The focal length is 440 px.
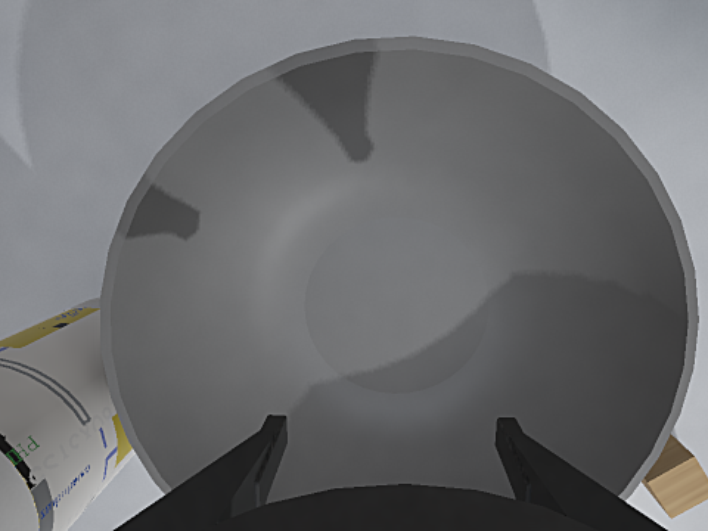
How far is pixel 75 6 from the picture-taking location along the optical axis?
16.1 centimetres

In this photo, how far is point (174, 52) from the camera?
0.16 m

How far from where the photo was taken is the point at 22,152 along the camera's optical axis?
0.17 m

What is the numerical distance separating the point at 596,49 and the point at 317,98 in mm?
103

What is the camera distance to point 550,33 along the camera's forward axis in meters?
0.15

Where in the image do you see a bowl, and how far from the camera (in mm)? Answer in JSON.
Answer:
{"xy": [400, 278], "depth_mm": 168}

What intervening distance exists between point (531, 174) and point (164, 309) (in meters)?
0.12

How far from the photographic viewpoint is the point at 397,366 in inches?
6.95

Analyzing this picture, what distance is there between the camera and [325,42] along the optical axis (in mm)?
156

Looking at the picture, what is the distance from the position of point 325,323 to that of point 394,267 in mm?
35

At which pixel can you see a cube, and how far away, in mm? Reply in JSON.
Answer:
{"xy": [677, 480], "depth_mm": 161}

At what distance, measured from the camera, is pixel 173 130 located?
6.58 inches

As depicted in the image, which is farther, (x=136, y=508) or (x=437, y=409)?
(x=136, y=508)

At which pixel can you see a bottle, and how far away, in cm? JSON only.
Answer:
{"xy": [19, 429], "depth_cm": 11.1}

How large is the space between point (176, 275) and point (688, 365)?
157mm

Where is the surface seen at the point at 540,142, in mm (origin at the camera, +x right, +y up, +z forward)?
(56, 36, 127)

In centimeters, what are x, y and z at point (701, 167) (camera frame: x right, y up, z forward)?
(13.0, 3.7, 15.4)

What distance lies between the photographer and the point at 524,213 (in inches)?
5.87
